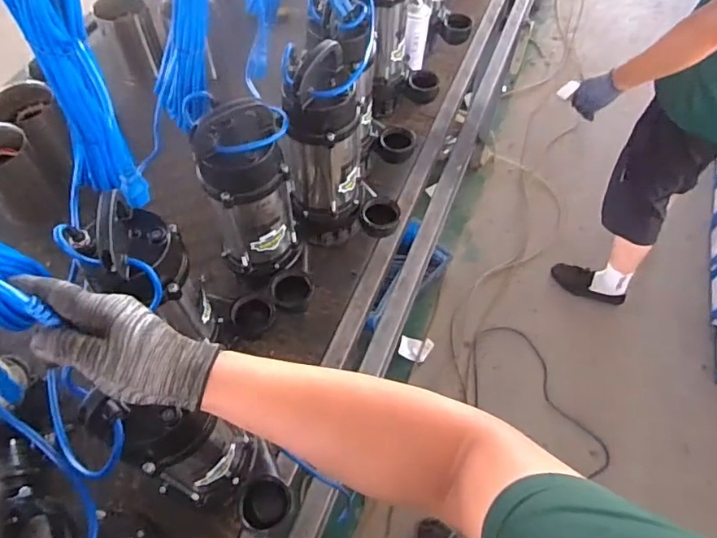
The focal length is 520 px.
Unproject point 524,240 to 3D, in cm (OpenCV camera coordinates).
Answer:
(65.6, -11.1, 206.0)

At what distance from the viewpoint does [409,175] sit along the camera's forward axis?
1.149 m

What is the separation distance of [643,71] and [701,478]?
1193 millimetres

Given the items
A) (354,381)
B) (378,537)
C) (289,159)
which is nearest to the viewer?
(354,381)

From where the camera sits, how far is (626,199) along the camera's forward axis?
166.2 centimetres

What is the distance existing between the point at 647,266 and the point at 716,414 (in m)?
0.528

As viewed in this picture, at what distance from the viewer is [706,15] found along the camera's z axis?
1.142m

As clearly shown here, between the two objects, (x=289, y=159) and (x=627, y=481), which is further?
(x=627, y=481)

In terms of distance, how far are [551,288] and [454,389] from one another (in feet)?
1.866

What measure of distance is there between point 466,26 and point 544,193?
98.8cm

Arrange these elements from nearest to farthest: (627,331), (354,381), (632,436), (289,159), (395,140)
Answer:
(354,381), (289,159), (395,140), (632,436), (627,331)

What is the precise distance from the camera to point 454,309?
1.893 meters

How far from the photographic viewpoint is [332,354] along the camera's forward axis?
3.053ft

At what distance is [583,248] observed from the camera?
6.632ft

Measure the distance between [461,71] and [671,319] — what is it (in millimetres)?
1221

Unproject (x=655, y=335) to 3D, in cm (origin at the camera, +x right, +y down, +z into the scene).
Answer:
(104.2, 23.2, 183.2)

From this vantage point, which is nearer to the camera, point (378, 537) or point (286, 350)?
point (286, 350)

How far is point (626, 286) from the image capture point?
1840mm

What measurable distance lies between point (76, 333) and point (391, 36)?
931 millimetres

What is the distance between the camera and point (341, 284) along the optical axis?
3.363ft

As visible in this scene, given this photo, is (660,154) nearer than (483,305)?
Yes

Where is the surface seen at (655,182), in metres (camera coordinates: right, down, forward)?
(0.891, -0.260, 1.566)

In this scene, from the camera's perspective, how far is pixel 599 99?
1425mm
